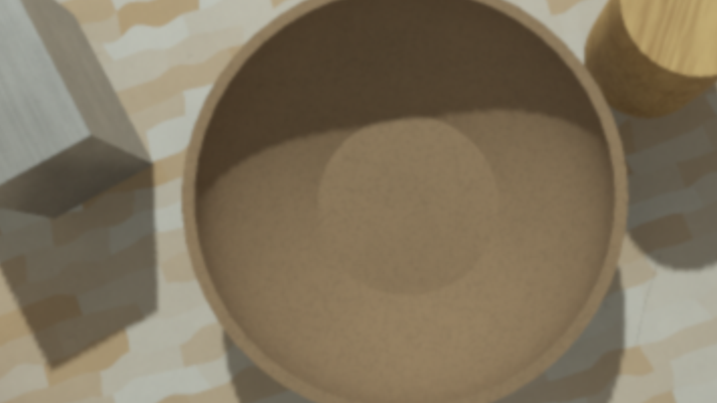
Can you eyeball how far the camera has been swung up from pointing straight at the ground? 7°.
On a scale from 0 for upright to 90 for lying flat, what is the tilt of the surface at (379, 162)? 90°.
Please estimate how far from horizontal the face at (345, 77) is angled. 40°.
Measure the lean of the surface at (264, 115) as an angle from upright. 40°.
